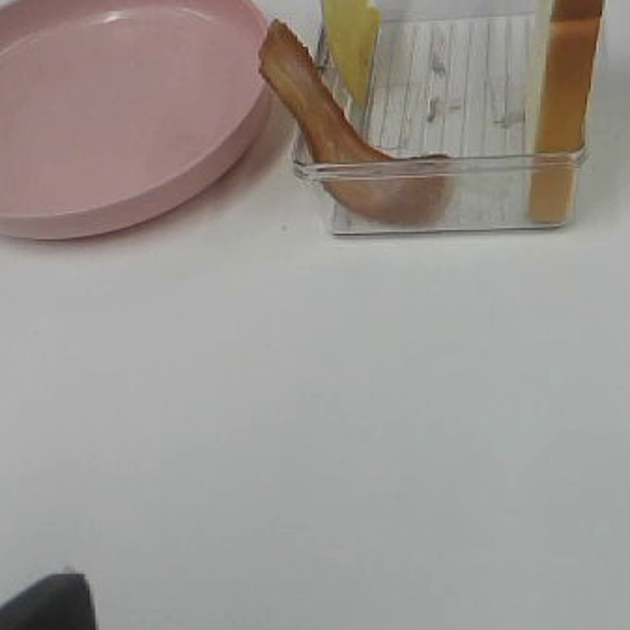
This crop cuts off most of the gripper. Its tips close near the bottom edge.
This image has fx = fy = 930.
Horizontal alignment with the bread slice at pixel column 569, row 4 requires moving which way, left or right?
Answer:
right
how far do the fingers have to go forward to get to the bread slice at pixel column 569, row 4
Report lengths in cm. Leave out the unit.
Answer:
28.0
